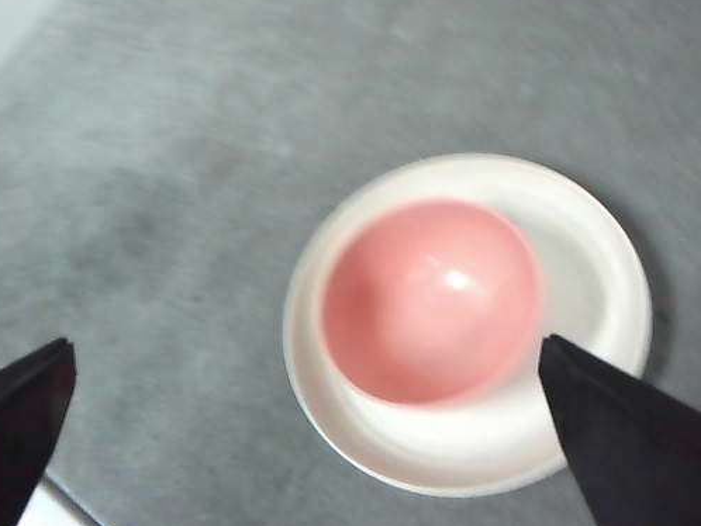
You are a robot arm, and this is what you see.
[request] Self-check: in my camera frame, up or down to aim at the white plate located at column 487, row 445?
A: up
B: down
[reply] B
[request] Please report the distance between the lens and the white plate located at column 487, row 445.
A: 84 mm
B: 168 mm
C: 673 mm
D: 336 mm
[reply] D
[request] Is the white plate located at column 487, row 445 sitting left or right of the fingertips?
A: left
B: right
[reply] B
